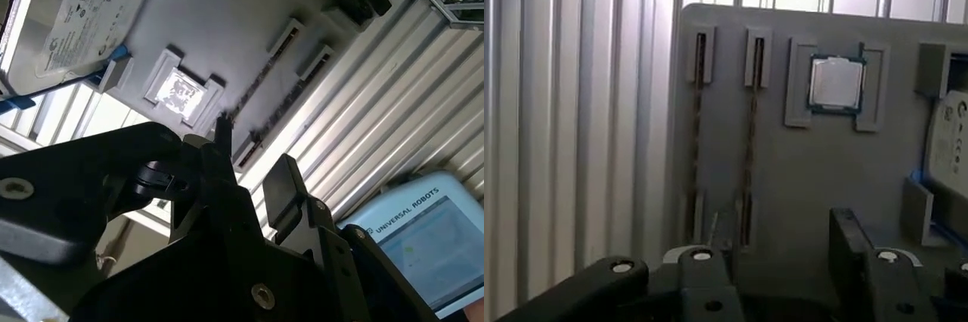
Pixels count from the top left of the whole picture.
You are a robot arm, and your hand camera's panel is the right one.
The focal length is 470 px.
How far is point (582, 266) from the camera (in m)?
0.327
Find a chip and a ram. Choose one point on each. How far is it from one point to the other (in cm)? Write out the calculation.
Chip: pixel (834, 85), depth ≈ 30.1 cm
Ram: pixel (750, 148), depth ≈ 31.2 cm
Offset across the image ≈ 6.8 cm
Depth offset = 31.2 - 30.1 = 1.1 cm
Distance = sqrt(offset across the image^2 + depth offset^2) = sqrt(6.8^2 + 1.1^2) = 6.9 cm
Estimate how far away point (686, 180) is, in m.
0.315
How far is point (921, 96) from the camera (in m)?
0.314
